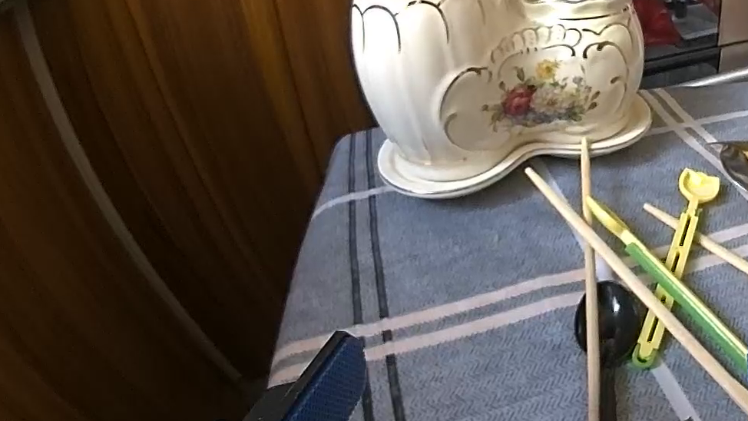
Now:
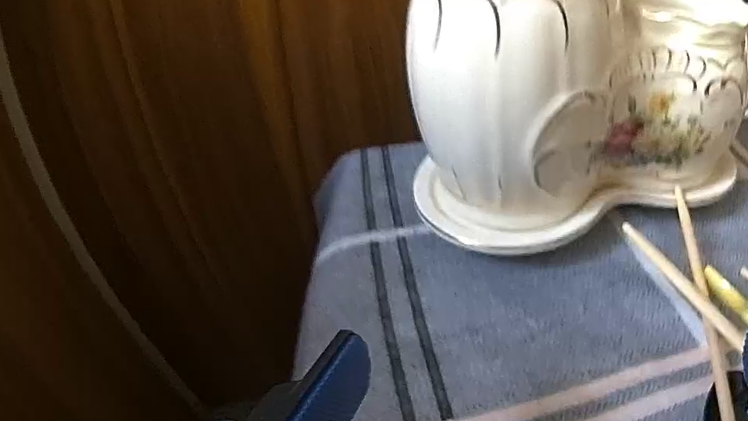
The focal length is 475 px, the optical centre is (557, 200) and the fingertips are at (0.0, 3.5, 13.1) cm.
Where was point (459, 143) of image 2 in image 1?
[390, 117]
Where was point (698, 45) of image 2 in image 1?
[571, 19]
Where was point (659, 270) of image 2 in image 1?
[554, 204]
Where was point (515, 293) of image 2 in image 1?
[449, 230]
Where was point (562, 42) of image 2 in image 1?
[444, 35]
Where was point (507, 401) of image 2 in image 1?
[428, 305]
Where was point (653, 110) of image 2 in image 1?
[542, 76]
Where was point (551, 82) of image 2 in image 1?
[440, 65]
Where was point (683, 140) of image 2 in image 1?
[574, 97]
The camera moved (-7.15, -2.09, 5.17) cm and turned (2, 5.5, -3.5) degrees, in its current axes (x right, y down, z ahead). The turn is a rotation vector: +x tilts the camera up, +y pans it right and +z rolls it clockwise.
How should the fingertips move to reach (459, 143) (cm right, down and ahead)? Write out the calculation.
Same point in image 1: (390, 117)
Lens distortion: too large to triangulate
Depth ≈ 18.3 cm
Right of the camera = (x - centre x) × depth / focal length = (459 - 557) × 18.3 / 475 = -3.8 cm
Down from the camera = (y - centre y) × depth / focal length = (143 - 200) × 18.3 / 475 = -2.2 cm
Offset = (right, down, depth) - fingertips = (-3.8, -2.2, 18.3) - (0.0, 3.5, 13.1) = (-3.8, -5.7, 5.2) cm
Would the fingertips close on that exact spot? no
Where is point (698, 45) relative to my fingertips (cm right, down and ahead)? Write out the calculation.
Same point in image 1: (571, 19)
Lens distortion: small
Corrected for the turn = (571, 19) rotated by (-2, -5.5, 3.5) degrees = (536, 37)
Shift in x = 536 - 698 = -162 px
Pixels from centre = 536 - 557 = -21 px
Depth = (focal length × move right - pixels from centre × move ahead) / shift = (475 × (-7.15) - (-21) × 5.17) / (-162) = (-3396.25 - (-108.57)) / (-162) = -3287.68 / (-162) = 20.3 cm
Right of the camera ≈ 6.5 cm
Down from the camera ≈ -7.1 cm
Offset = (right, down, depth) - fingertips = (6.5, -7.1, 20.3) - (0.0, 3.5, 13.1) = (6.5, -10.6, 7.2) cm
Would the fingertips close on that exact spot? no
